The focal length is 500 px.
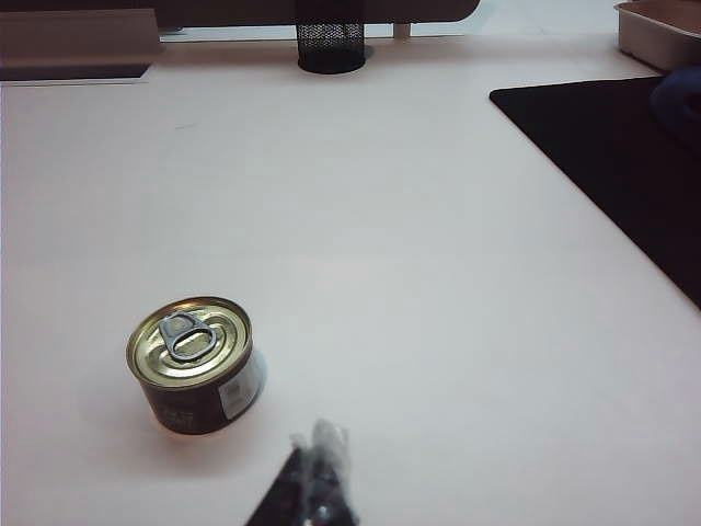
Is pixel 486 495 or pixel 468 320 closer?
pixel 486 495

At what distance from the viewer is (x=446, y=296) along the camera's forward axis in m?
0.29

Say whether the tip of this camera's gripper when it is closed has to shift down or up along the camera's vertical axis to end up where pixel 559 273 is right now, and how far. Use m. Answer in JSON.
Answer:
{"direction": "up", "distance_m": 0.030}

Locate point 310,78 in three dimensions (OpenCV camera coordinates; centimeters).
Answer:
(-5.4, -21.3, 58.1)

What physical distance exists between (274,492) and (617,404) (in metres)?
0.16

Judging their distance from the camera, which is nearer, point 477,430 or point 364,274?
point 477,430

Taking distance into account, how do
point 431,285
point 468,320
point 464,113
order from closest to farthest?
point 468,320, point 431,285, point 464,113

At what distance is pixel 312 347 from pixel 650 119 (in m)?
0.41

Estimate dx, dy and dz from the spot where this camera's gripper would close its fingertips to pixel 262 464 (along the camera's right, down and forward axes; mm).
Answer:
(-32, 50, 120)

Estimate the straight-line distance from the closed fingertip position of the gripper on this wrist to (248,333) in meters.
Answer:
0.14

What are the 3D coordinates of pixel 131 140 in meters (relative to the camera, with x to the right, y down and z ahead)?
(-0.207, -0.111, 0.461)

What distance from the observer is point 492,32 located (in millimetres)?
714

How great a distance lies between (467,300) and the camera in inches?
11.48

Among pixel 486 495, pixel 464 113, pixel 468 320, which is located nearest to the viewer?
pixel 486 495

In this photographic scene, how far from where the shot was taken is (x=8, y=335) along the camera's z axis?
275mm

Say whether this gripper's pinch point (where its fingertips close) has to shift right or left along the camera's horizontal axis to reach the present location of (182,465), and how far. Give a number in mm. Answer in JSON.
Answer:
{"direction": "left", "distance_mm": 66}

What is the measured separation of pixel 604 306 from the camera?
11.30 inches

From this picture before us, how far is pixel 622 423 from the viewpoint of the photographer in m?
0.23

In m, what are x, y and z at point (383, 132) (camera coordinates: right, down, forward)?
(0.025, -0.122, 0.469)

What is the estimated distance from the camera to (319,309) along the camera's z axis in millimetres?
288

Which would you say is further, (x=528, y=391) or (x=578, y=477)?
(x=528, y=391)

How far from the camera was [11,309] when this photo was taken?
29.2 cm

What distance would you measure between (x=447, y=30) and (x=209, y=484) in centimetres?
69.7

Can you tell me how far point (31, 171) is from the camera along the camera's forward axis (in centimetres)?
41.9

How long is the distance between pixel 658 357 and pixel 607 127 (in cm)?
27.9

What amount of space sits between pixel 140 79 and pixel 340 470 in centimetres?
53.7

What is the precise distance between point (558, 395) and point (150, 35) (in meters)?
0.65
